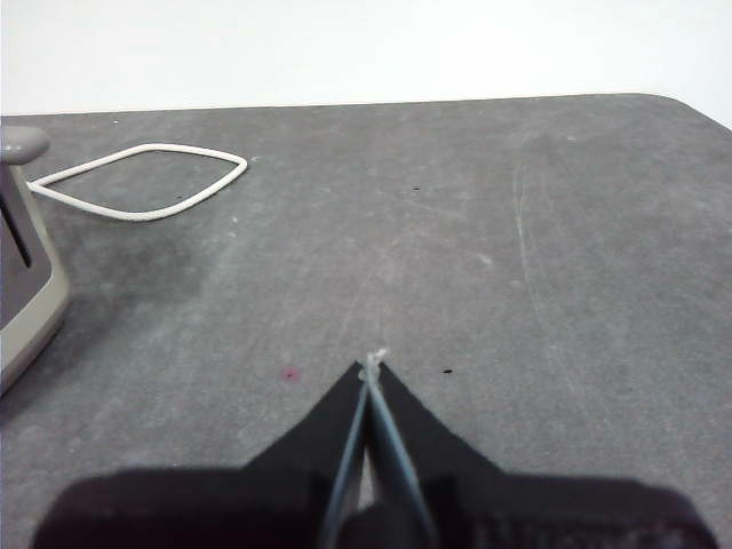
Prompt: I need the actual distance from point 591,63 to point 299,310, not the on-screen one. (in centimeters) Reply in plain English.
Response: The estimated distance from point 299,310 to point 591,63 is 56.6 centimeters.

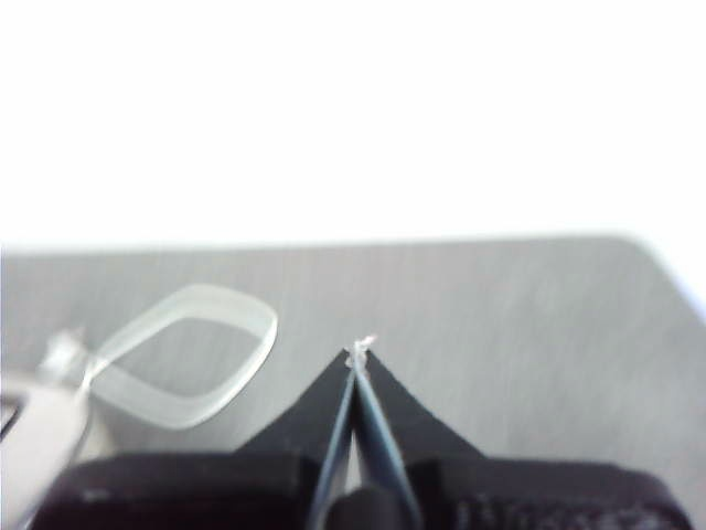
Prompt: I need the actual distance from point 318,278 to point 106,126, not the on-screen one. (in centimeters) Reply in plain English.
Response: The estimated distance from point 106,126 to point 318,278 is 35.4 centimeters.

